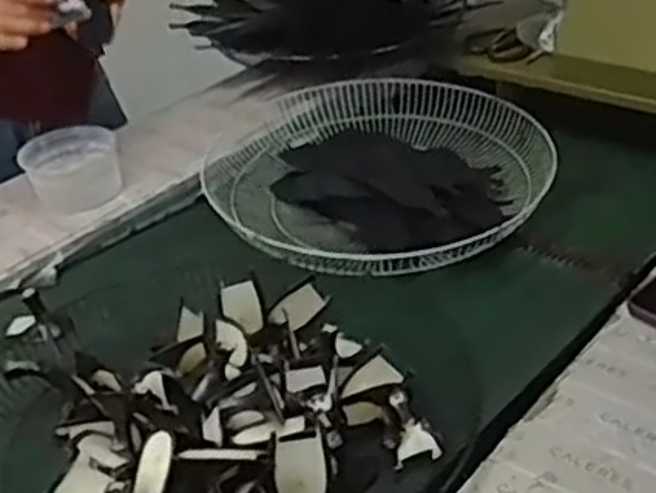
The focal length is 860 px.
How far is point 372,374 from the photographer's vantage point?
0.773 meters

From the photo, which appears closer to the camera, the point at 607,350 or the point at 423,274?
the point at 607,350

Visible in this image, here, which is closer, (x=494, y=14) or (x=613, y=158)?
(x=613, y=158)

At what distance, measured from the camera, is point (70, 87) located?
117.2 cm

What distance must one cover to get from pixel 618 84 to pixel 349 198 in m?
0.473

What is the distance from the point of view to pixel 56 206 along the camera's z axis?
3.601 ft

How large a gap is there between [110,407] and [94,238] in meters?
0.382

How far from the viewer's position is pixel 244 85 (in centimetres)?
136.3

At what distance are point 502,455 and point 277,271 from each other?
0.362 meters

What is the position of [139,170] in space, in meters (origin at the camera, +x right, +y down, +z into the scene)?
(-0.246, -0.098, 1.171)

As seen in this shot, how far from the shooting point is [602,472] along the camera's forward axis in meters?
0.652

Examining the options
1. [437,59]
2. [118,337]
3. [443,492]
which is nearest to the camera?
[443,492]

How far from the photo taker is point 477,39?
1.420m

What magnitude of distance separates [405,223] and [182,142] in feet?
1.141

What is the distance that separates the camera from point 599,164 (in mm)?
1161

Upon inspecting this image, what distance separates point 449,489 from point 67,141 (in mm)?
722

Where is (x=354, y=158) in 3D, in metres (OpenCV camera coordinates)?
(0.035, -0.114, 1.134)

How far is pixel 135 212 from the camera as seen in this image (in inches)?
43.11

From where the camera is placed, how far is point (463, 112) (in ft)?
4.063

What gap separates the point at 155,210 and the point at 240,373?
35.3 cm

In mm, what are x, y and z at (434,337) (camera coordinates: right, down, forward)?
(115, 99, 925)

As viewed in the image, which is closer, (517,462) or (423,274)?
(517,462)

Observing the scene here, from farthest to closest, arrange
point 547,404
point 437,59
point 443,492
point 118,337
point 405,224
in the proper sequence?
point 437,59, point 405,224, point 118,337, point 547,404, point 443,492
